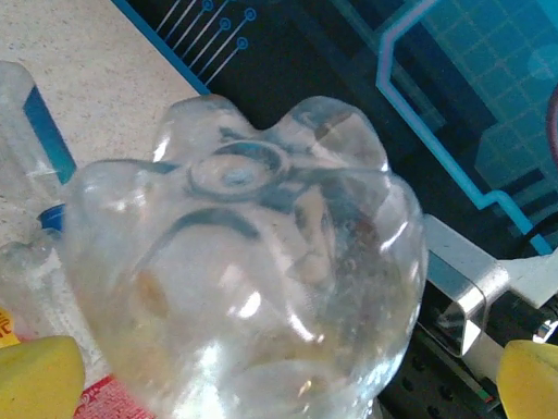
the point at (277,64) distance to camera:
628 mm
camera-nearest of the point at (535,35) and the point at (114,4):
the point at (535,35)
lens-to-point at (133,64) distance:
575 mm
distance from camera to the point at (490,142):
585 mm
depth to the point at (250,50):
630 mm
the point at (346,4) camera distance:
555 mm
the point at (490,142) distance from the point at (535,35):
143 mm
